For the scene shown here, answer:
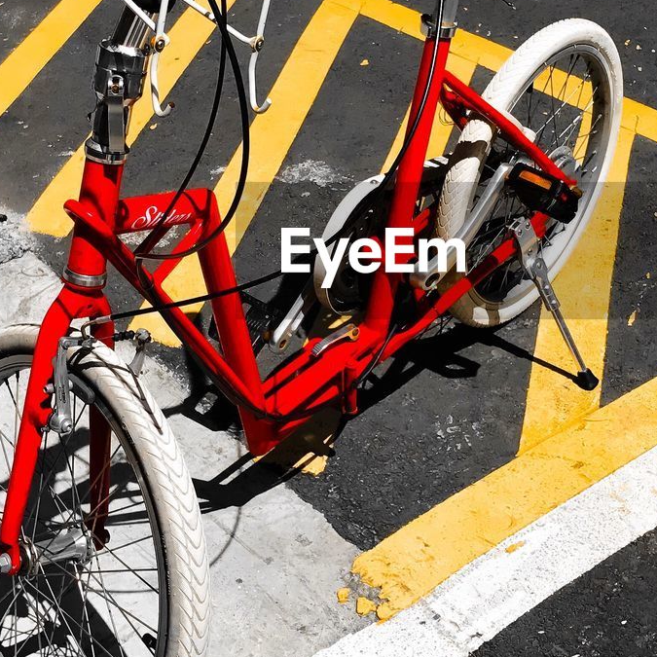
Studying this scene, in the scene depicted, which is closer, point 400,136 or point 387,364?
point 387,364

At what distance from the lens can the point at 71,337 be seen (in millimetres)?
2610

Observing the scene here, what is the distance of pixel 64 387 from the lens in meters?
2.63

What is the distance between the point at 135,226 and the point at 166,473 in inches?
21.5

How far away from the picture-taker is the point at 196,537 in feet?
8.38

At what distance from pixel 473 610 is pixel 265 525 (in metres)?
0.62

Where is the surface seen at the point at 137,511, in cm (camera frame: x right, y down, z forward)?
(-49, 47, 333)

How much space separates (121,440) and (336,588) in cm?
90

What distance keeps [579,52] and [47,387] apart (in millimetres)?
2022

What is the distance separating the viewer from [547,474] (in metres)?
3.56

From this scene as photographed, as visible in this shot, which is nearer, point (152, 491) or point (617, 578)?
point (152, 491)

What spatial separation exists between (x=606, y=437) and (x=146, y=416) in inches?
64.0

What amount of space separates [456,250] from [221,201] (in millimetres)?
1487

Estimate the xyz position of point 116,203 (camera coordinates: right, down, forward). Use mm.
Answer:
(-439, -260, 2656)

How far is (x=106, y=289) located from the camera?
177 inches

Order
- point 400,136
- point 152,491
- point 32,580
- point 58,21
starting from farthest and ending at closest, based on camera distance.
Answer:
1. point 58,21
2. point 400,136
3. point 32,580
4. point 152,491

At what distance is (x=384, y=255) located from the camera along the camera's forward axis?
3.40 m

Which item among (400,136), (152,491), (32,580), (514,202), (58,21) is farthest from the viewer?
(58,21)

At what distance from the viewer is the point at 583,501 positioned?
3459mm

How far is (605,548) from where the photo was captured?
130 inches

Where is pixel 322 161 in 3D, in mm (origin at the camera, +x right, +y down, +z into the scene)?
(-23, -663, 4992)

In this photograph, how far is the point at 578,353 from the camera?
389 centimetres

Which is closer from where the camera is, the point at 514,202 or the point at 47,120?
the point at 514,202
